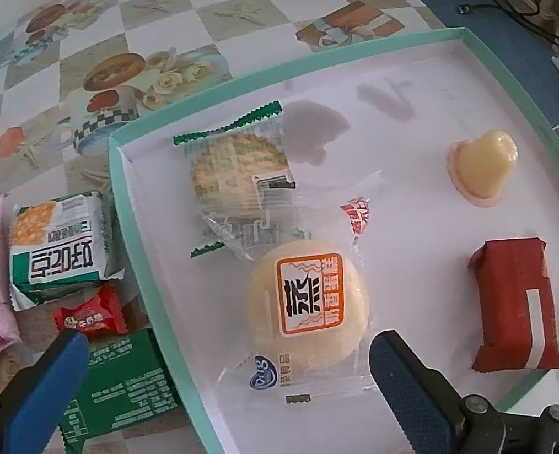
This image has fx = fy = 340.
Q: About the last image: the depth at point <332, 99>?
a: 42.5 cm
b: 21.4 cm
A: b
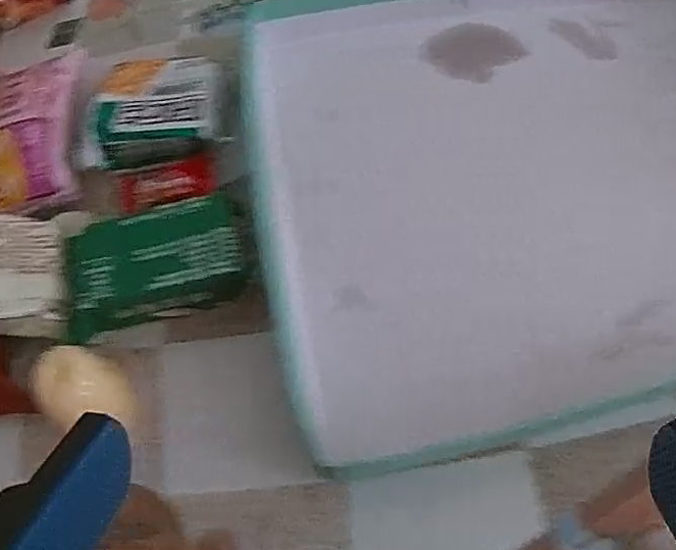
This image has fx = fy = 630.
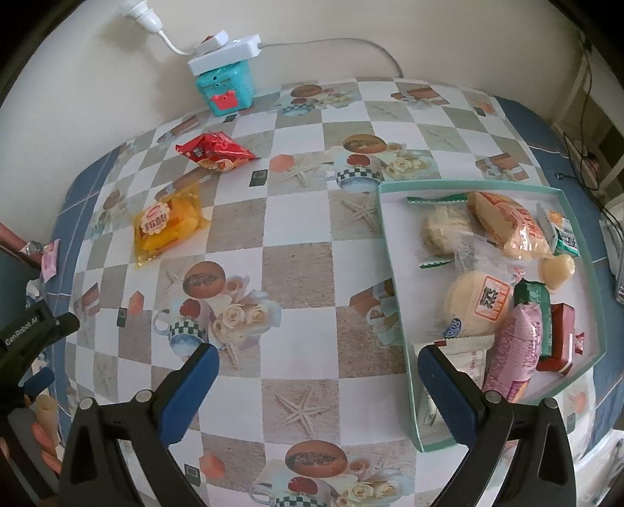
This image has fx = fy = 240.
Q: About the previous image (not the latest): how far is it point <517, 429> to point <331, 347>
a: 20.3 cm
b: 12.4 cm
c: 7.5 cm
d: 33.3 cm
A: c
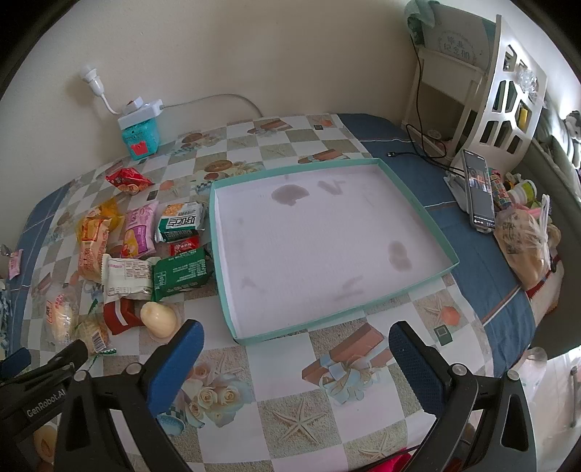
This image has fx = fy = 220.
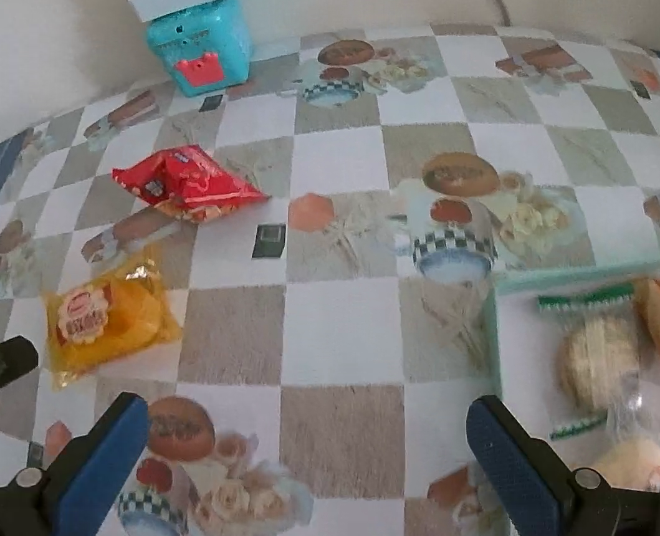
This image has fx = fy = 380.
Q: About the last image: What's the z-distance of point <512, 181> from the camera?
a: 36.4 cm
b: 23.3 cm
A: b
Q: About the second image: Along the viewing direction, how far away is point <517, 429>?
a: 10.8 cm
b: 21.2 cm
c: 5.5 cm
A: b
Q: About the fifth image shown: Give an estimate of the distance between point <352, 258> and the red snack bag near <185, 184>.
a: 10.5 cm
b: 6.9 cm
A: a
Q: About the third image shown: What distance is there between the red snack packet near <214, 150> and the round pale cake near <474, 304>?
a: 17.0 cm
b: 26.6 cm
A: b
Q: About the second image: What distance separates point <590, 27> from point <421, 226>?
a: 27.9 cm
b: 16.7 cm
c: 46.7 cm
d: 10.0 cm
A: b
